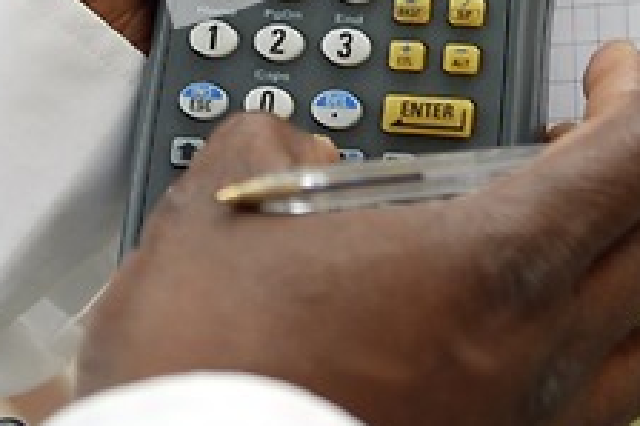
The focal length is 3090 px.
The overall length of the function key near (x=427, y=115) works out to 20 millimeters.
